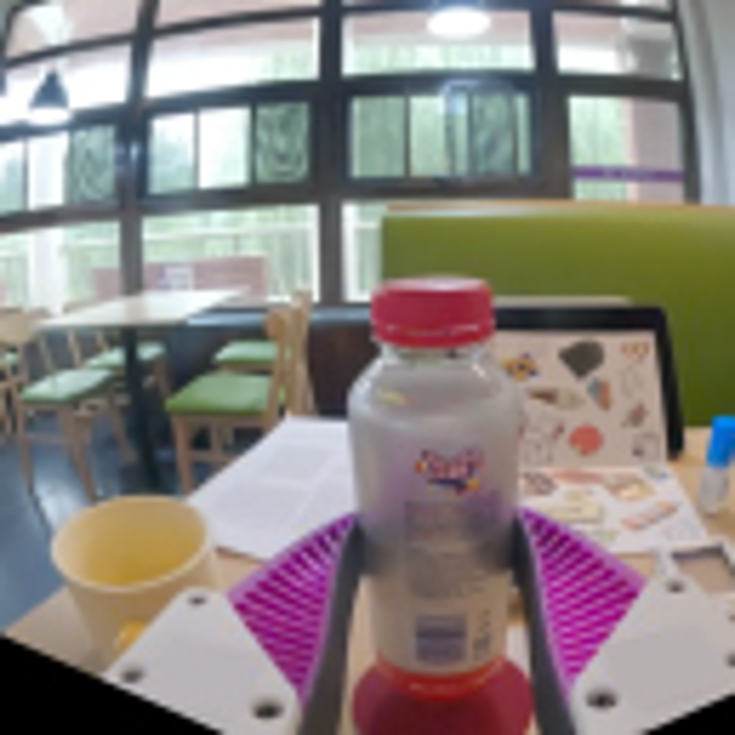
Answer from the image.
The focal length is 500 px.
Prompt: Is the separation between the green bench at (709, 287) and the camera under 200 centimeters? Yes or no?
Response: Yes

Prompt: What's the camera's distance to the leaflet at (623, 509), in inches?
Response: 12.7 inches

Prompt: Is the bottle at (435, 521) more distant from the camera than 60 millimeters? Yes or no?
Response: Yes

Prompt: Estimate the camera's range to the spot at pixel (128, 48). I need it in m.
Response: 2.571 meters

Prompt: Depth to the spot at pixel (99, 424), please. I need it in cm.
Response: 274.5 centimeters

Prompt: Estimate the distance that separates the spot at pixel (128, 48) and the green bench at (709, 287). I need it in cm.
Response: 355.9 centimeters

